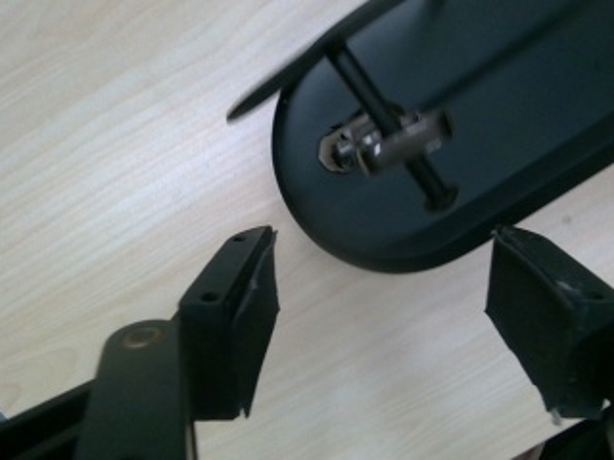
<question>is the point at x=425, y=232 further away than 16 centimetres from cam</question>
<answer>yes</answer>
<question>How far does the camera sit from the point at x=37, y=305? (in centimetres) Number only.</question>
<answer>28.9</answer>
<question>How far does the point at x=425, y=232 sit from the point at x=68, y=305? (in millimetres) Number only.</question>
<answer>241</answer>
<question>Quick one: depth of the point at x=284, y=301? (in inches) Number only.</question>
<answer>11.2</answer>
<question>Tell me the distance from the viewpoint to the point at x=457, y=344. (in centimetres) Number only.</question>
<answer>29.0</answer>
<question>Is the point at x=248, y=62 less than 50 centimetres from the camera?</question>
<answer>yes</answer>
